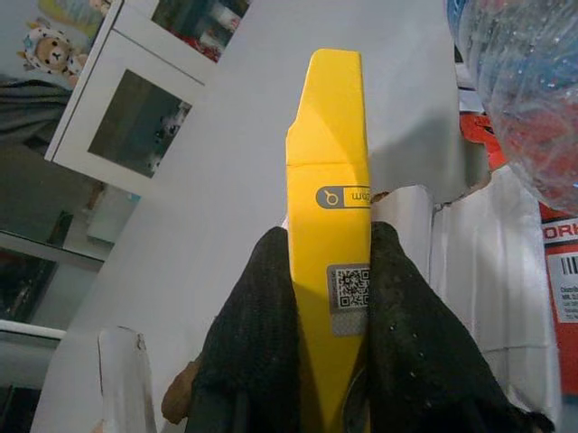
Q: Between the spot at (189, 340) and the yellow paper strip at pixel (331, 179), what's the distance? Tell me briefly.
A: ~248 millimetres
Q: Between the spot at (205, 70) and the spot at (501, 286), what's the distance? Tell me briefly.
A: ~967 millimetres
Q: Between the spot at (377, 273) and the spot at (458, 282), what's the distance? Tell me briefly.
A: ~56 millimetres
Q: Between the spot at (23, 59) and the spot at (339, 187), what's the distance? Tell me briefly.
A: ~1254 millimetres
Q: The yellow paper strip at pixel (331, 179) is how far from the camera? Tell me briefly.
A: Maybe 80 millimetres.
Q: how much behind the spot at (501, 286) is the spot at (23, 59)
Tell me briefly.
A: 899 millimetres, approximately.
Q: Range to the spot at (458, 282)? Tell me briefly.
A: About 113 millimetres.
